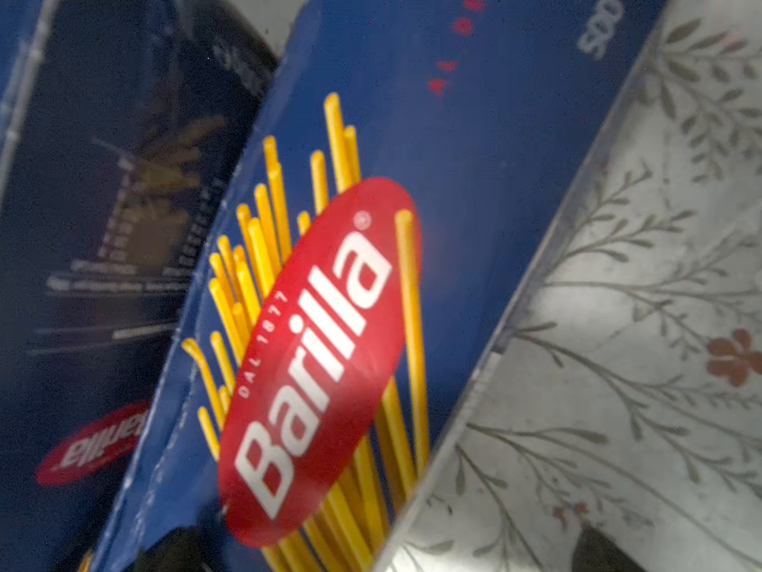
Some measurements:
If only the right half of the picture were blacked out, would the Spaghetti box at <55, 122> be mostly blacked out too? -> No
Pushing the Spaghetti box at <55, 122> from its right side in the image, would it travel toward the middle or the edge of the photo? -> The edge
